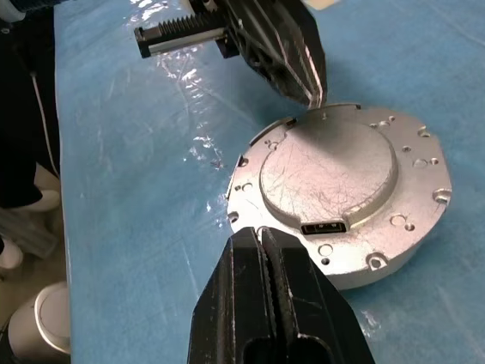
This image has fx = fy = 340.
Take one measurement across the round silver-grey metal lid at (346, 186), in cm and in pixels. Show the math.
True size ≈ 8.6 cm
Edge pixels: (256, 137), (428, 231)
Apparent size = √((428 - 256)² + (231 - 137)²) = 196 px
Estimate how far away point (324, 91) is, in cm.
12.9
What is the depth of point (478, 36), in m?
0.215
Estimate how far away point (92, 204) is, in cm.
25.9
